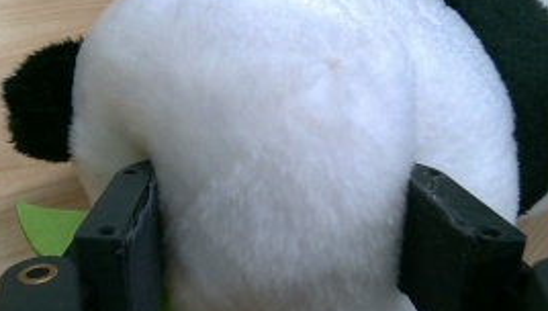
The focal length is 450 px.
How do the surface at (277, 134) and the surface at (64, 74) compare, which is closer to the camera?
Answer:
surface at (277, 134)
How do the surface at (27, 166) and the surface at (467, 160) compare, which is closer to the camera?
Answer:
surface at (467, 160)
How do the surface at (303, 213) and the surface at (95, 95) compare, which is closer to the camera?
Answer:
surface at (303, 213)
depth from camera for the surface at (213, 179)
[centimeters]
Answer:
9
